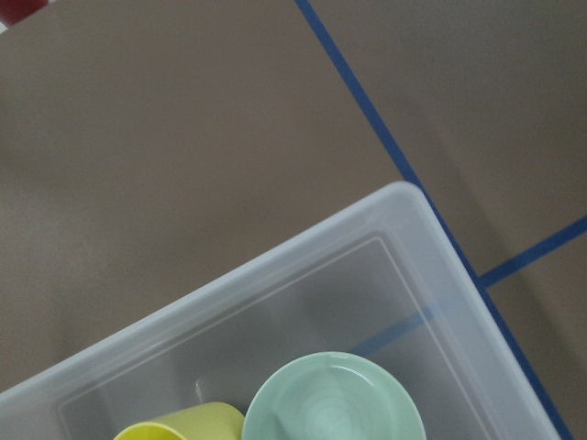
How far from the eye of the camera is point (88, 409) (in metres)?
0.340

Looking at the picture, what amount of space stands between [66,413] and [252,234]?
20.8cm

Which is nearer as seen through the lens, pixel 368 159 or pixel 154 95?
pixel 368 159

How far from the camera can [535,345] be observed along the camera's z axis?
0.316 metres

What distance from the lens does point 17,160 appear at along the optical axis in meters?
0.381

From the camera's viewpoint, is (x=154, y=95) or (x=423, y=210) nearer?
(x=423, y=210)

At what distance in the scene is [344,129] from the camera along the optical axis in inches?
14.02

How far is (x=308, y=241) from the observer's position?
25.6 cm

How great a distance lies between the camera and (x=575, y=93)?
0.342 m

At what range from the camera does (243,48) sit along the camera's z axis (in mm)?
376

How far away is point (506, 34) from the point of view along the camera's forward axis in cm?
35.5

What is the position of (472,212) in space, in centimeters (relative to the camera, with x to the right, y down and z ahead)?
(14.1, -0.8, 33.6)

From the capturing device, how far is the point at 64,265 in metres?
0.362

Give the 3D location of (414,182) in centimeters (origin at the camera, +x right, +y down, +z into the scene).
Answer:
(9.7, -3.2, 34.4)

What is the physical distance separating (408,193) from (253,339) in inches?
6.87

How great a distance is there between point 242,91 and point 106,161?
133 millimetres

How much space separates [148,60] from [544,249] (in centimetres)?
36.8

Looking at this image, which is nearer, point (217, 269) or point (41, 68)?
point (217, 269)

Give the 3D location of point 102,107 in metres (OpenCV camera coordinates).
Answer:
(-0.171, -0.103, 0.381)

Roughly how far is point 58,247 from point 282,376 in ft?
0.718

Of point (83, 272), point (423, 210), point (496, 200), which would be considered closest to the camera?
point (423, 210)

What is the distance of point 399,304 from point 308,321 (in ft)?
0.235

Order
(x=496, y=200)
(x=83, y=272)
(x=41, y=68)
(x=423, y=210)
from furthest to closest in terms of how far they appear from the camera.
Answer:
(x=41, y=68) > (x=83, y=272) > (x=496, y=200) > (x=423, y=210)
